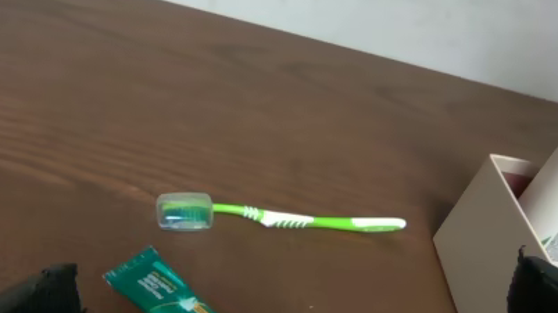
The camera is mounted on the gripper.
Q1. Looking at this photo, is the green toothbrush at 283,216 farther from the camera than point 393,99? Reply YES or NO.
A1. NO.

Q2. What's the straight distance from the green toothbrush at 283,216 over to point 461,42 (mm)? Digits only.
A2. 421

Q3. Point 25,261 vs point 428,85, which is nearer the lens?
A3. point 25,261

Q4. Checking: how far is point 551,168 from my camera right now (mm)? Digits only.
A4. 280

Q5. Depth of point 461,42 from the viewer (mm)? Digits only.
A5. 608

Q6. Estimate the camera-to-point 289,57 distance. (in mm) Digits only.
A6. 550

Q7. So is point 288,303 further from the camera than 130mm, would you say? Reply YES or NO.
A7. YES.

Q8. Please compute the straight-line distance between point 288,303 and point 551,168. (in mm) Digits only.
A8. 187

